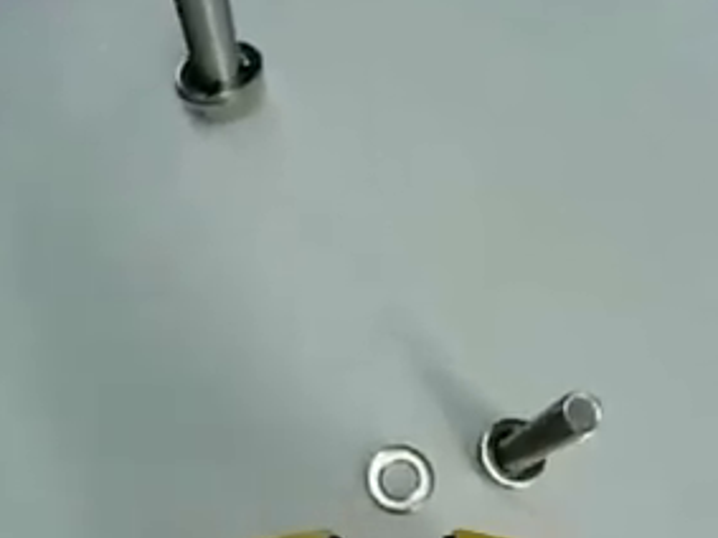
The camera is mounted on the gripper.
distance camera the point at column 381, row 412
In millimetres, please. Approximately 153 mm.
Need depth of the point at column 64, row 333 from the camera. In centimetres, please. Approximately 16.4 cm.
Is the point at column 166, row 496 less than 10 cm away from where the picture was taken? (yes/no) No.
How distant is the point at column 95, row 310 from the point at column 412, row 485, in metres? Approximately 0.119 m.
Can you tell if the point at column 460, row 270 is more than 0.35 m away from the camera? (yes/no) No.
